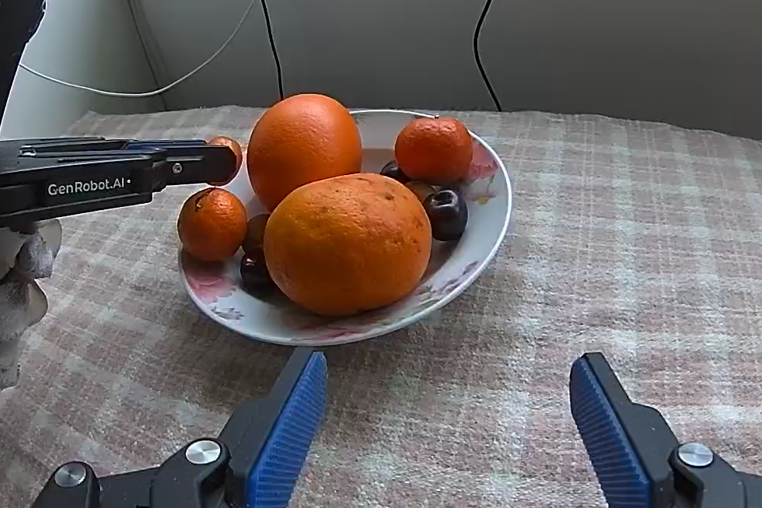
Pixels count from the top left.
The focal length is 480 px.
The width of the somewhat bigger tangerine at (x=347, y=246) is 70 millimetres.
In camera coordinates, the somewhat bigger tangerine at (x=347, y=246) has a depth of 179 millimetres.
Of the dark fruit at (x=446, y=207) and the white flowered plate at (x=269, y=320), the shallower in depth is the white flowered plate.
